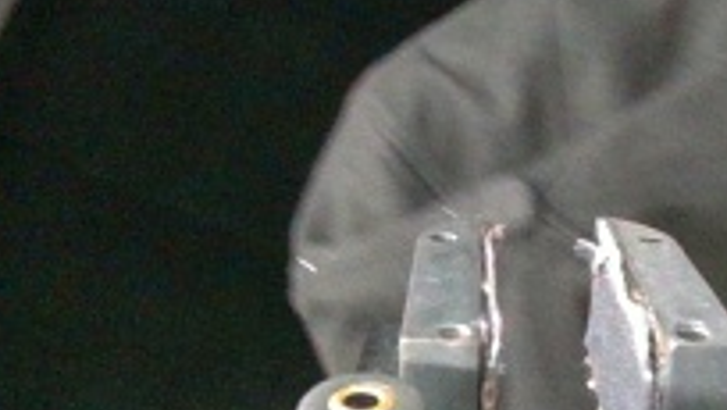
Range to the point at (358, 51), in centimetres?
124.3 centimetres

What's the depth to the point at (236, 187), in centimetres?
124.2 centimetres

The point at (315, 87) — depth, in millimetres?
1239 millimetres

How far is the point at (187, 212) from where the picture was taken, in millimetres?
1228 millimetres

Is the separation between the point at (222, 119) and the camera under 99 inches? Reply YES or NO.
YES

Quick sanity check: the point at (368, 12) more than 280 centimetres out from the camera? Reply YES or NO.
NO

